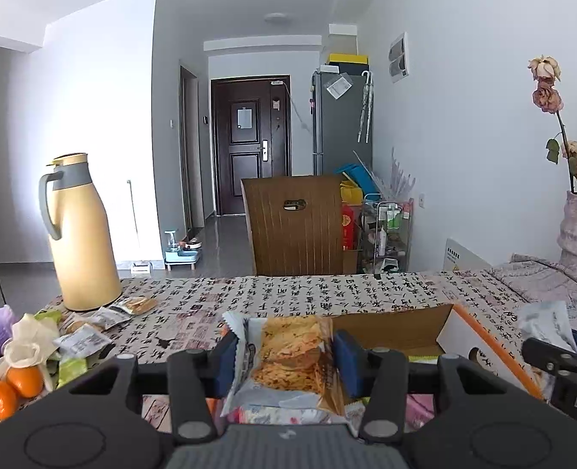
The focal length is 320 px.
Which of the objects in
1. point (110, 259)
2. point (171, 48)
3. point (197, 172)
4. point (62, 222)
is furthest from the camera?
point (197, 172)

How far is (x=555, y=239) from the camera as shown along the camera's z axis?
0.763 m

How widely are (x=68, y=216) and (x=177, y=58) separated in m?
3.208

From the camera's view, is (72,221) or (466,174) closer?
(72,221)

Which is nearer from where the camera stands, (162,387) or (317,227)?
(162,387)

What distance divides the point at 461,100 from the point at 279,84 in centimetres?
359.0

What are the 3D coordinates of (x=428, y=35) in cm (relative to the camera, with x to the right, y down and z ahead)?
(82.6, -121.0, 151.0)

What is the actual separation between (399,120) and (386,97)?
1.236 feet

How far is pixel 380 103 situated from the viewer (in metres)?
2.618

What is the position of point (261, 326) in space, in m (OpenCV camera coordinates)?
(-0.012, 0.042, 0.143)

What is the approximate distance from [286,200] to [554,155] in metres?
0.926

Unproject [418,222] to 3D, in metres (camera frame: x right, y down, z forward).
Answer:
(0.842, -0.086, 1.951)

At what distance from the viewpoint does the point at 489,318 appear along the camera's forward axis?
19.31 inches

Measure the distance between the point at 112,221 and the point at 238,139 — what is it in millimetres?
2514

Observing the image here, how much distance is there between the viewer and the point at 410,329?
418 millimetres

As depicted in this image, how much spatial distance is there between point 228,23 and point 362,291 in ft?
13.118

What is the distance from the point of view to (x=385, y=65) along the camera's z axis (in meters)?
2.355

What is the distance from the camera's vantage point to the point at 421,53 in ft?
5.425

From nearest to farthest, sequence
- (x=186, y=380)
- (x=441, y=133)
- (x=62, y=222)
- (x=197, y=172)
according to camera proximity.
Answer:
(x=186, y=380)
(x=62, y=222)
(x=441, y=133)
(x=197, y=172)

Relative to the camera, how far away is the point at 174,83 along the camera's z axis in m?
2.956

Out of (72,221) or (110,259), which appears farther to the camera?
(110,259)

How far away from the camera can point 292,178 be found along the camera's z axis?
1235 mm

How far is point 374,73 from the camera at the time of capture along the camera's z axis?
8.791 feet
